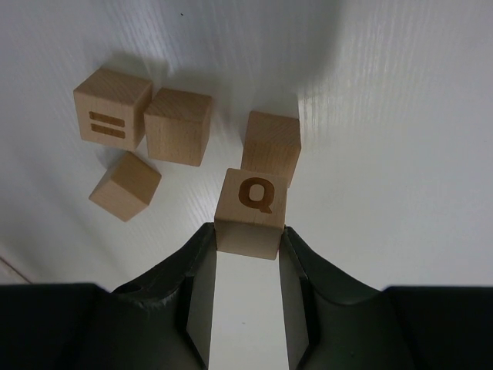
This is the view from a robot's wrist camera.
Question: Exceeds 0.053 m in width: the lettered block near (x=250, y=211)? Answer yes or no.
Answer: no

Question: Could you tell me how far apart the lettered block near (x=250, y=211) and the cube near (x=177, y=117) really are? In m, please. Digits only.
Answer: 0.062

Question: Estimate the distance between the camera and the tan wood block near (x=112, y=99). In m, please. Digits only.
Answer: 0.149

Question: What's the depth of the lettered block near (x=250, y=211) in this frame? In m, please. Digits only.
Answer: 0.134

